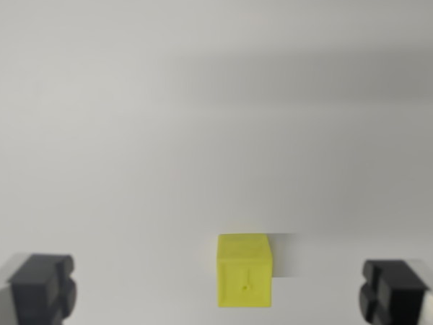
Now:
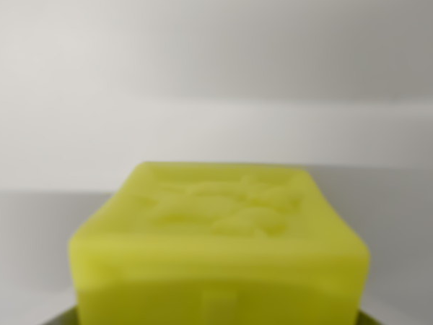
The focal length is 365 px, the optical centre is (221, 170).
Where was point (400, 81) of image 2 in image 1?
[289, 211]
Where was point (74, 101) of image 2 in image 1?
[203, 219]
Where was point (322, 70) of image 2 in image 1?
[269, 209]
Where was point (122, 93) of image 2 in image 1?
[216, 217]
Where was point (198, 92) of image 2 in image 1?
[236, 215]
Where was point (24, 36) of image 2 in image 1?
[191, 205]
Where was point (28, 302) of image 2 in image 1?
[187, 276]
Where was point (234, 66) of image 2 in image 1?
[245, 209]
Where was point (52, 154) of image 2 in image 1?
[196, 233]
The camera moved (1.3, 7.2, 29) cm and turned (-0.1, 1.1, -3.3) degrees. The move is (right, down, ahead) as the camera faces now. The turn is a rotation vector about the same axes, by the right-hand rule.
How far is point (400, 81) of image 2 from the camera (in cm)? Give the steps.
Same point in image 1: (289, 211)
Lens distortion: small
Corrected for the turn = (289, 211) rotated by (0.1, -1.1, 3.3) degrees = (279, 214)
Parallax in y = 214 − 81 = 133 px
Pixels from centre = 214 − 170 = 44 px
Depth = (focal length × move down − pixels from centre × move ahead) ÷ parallax = (365 × 7.2 − 44 × 29) ÷ 133 = (2628 − 1276) ÷ 133 = 1352 ÷ 133 = 10.2 cm
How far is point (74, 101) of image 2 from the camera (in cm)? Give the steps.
Same point in image 1: (203, 219)
Lens distortion: small
Corrected for the turn = (203, 219) rotated by (0.1, -1.1, 3.3) degrees = (193, 217)
Parallax in x = 193 − 74 = 119 px
Pixels from centre = 193 − 221 = -28 px
Depth = (focal length × move right − pixels from centre × move ahead) ÷ parallax = (365 × 1.3 − (-28) × 29) ÷ 119 = (474.5 − (-812)) ÷ 119 = 1286.5 ÷ 119 = 10.8 cm
